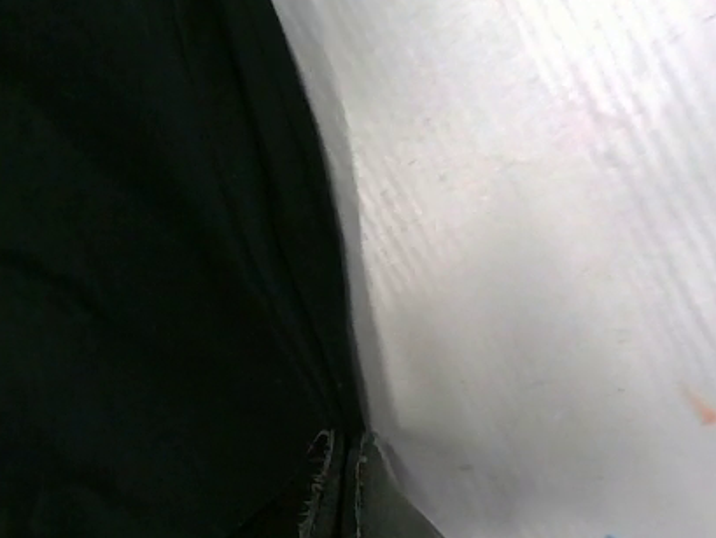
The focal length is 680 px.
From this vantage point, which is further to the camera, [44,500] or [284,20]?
[44,500]

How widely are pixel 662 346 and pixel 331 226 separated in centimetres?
7.5

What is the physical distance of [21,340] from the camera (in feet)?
0.56

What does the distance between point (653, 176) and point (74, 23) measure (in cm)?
13.1

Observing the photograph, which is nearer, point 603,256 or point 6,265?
point 603,256

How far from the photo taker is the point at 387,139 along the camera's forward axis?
14.9 cm

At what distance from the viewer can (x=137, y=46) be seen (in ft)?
0.51

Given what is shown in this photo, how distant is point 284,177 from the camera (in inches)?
6.01

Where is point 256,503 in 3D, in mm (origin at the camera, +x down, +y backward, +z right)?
(56, -161, -24)

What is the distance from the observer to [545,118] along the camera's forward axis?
5.57 inches

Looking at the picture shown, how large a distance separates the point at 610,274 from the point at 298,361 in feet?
0.23

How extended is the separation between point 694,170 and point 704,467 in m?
0.06

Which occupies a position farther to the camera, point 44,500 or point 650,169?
point 44,500

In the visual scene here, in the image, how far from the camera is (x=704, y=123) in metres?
0.14

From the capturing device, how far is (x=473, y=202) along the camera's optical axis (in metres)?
0.15

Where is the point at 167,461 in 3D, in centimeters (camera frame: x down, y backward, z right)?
(4.7, -16.5, -4.7)

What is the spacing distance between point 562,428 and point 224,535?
0.280 ft

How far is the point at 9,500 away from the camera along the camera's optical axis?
0.17 meters

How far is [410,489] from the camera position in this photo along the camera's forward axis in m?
0.15

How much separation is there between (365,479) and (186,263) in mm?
73

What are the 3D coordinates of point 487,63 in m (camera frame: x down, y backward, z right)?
(-0.042, -0.143, 0.027)
